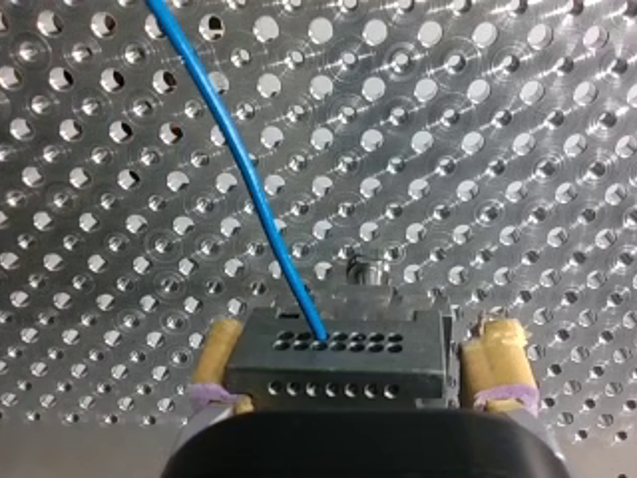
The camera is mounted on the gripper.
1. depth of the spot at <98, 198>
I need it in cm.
About 26.0 cm from the camera.
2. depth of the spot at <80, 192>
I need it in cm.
About 26.0 cm from the camera.
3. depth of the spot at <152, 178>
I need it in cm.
About 25.4 cm from the camera.
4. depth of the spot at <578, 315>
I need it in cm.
About 26.5 cm from the camera.
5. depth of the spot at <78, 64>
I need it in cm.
About 23.7 cm from the camera.
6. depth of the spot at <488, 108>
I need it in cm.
About 22.9 cm from the camera.
